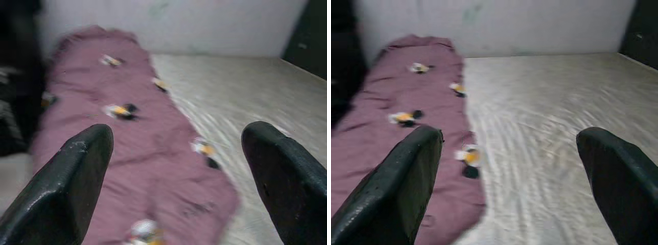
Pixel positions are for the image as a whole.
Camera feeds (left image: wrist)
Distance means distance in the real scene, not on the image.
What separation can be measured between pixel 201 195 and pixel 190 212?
5.4cm

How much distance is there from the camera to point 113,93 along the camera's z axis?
0.859 metres

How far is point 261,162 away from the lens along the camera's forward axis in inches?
3.32

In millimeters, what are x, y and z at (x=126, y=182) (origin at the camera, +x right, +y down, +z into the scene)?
(-95, 148, 515)

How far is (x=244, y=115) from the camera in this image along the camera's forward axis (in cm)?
89.9

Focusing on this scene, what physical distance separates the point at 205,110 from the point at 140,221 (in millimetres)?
579

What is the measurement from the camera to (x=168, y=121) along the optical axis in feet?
2.458

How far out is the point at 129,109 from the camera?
0.789 metres

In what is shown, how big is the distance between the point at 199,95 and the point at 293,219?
0.957 m

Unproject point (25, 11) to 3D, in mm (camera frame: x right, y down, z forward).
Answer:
(-567, -450, 844)

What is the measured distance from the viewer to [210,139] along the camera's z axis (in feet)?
2.412

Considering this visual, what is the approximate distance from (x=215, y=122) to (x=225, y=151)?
167 mm

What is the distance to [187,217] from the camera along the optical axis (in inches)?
16.23

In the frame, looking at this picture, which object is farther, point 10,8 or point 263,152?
point 10,8

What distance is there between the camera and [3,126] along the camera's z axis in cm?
94.5

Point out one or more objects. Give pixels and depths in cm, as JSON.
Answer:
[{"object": "blanket", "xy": [117, 133], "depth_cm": 66.7}]

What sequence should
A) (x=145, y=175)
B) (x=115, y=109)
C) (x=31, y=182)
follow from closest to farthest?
(x=31, y=182) → (x=145, y=175) → (x=115, y=109)

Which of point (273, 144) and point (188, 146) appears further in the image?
point (188, 146)
